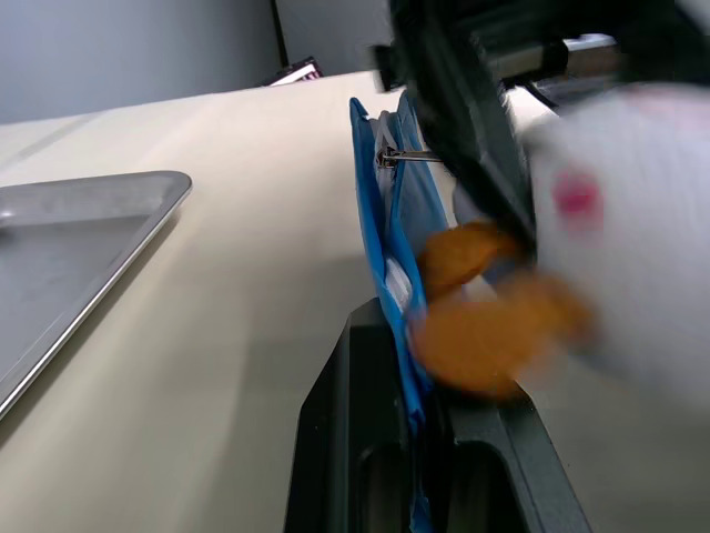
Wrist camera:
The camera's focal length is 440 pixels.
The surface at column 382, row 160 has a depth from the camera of 4.1 in.
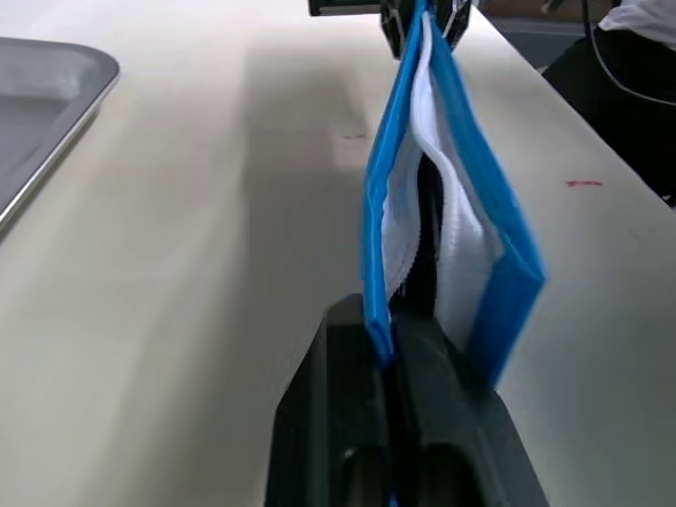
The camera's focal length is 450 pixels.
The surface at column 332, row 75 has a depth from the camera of 12.4 in.
